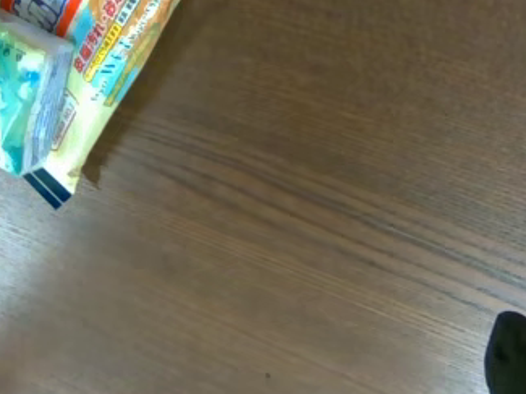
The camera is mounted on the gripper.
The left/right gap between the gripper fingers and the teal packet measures 4 inches to the left.
